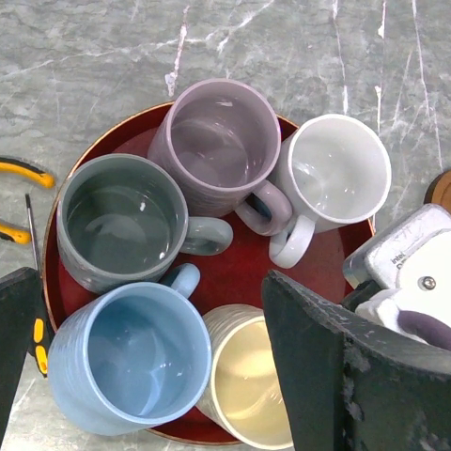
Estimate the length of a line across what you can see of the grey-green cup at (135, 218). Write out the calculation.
Physical size: about 9.3 cm
Opposite edges: (108, 154), (160, 276)
Size in the image = sqrt((160 - 108)^2 + (276 - 154)^2) = 133 px
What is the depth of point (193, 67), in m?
0.410
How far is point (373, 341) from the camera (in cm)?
8.1
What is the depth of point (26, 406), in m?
0.337
